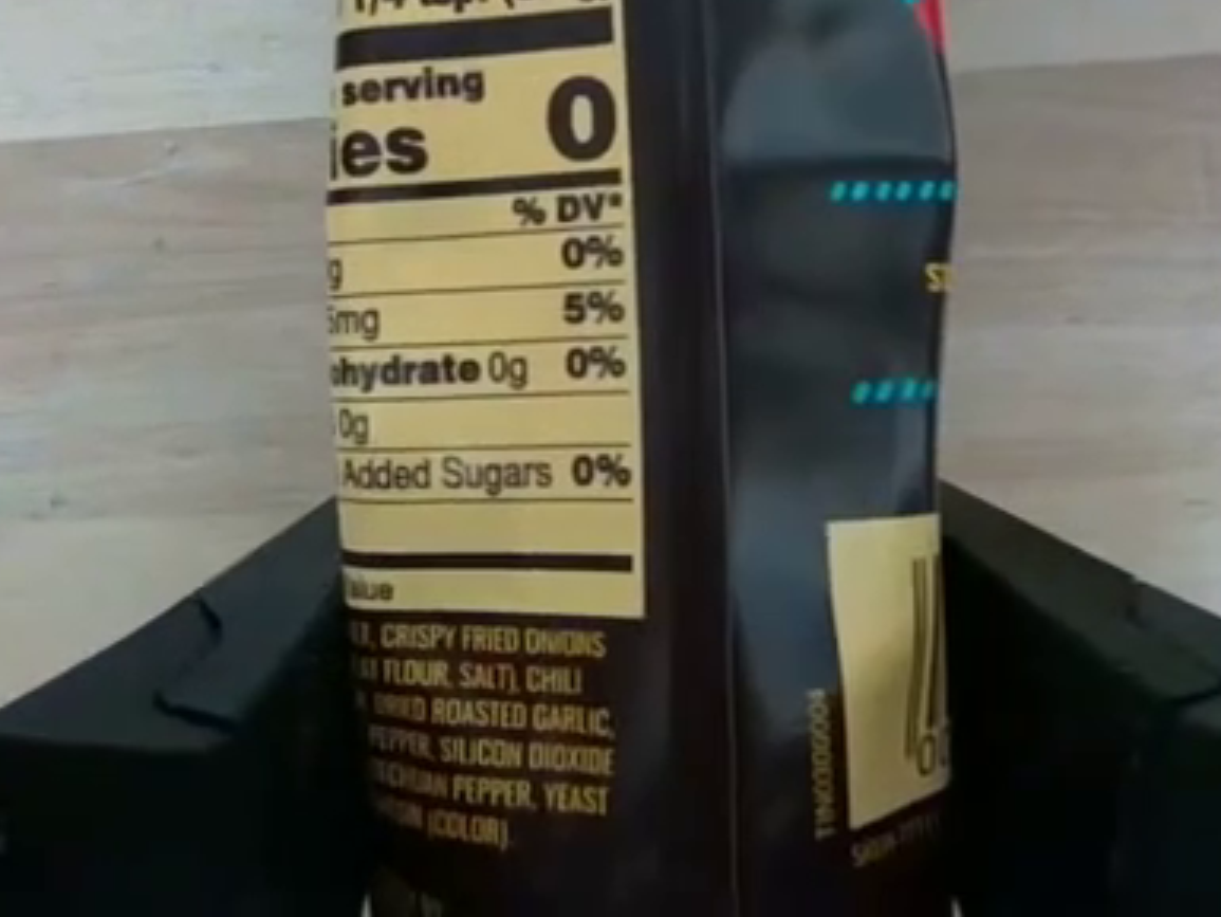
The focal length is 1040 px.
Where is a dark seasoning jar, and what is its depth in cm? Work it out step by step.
Location: (639, 315)
Opposite edges: (330, 355), (939, 335)
Size in the image = √((939 - 330)² + (355 - 335)²) = 609 px
Actual size ≈ 4.3 cm
Depth = focal length · actual size / size in the image = 1040 · 4.3 / 609 = 7.3 cm
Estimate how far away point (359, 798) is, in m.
0.083
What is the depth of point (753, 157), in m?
0.070
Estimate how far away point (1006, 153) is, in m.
0.110
